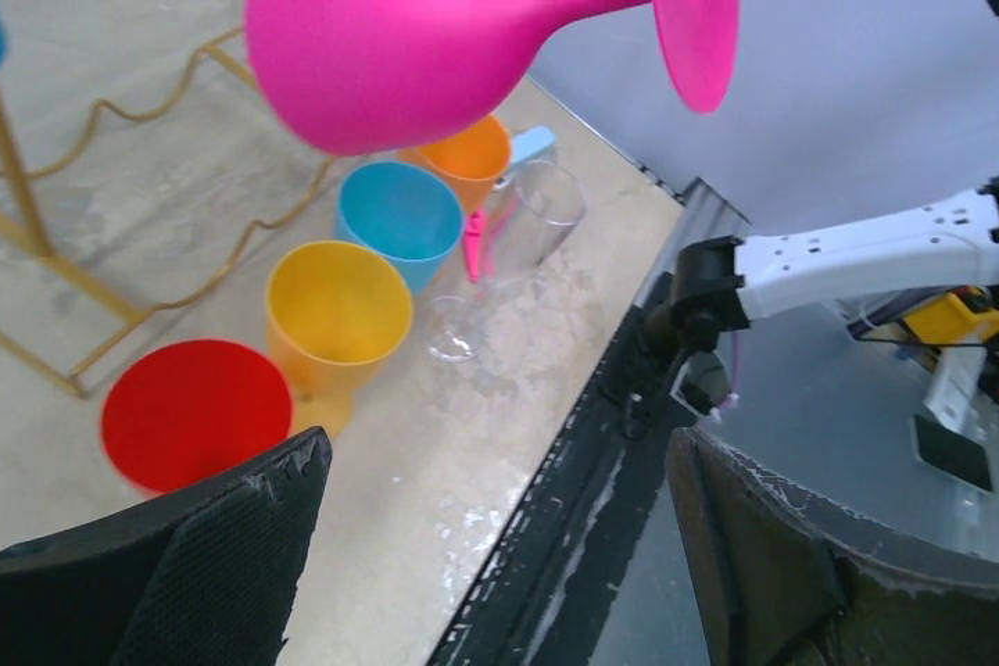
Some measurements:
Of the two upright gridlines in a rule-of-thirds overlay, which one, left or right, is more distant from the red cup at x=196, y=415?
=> right
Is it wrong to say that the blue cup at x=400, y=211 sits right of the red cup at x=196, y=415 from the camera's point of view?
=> no
